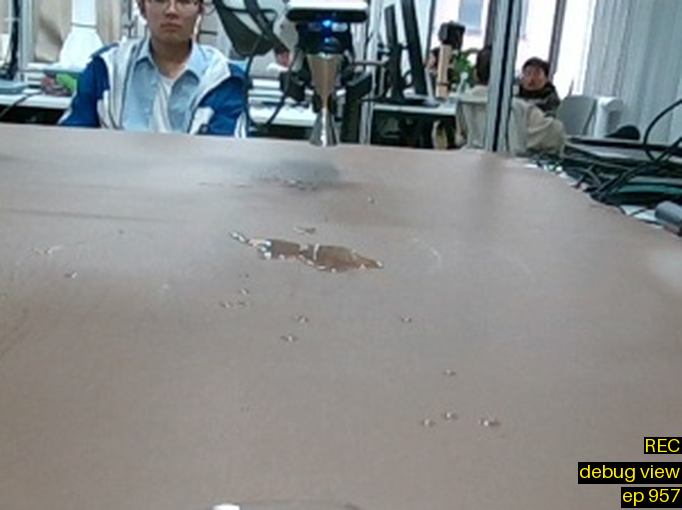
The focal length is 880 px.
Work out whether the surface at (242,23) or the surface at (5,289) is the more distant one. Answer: surface at (242,23)
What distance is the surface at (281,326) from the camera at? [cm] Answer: 54.8
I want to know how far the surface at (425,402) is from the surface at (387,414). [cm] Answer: 2.7
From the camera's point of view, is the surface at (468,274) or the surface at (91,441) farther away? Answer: surface at (468,274)
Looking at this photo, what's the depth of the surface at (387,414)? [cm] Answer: 42.0
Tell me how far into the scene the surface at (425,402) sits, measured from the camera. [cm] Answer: 43.8
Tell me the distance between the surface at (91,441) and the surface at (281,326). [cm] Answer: 19.9
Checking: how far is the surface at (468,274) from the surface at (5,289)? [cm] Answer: 36.3
